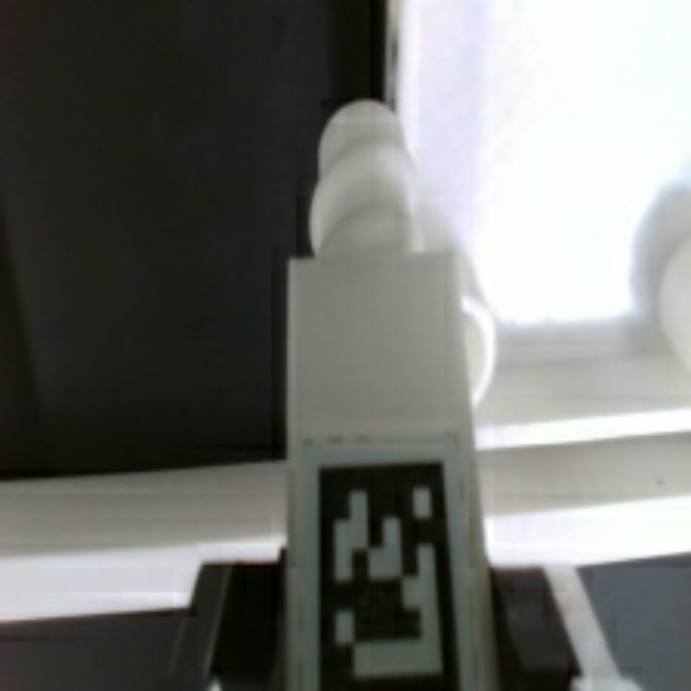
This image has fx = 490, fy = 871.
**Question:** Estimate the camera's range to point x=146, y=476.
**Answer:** 9 inches

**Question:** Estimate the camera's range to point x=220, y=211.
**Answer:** 8 inches

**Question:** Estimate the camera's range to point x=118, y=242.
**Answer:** 8 inches

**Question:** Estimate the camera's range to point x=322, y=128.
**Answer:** 8 inches

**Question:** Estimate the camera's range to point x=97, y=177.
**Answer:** 8 inches

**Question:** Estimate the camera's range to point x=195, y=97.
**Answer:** 7 inches

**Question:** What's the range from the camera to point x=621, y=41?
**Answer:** 7 inches

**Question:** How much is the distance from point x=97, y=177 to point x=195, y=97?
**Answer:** 2 inches

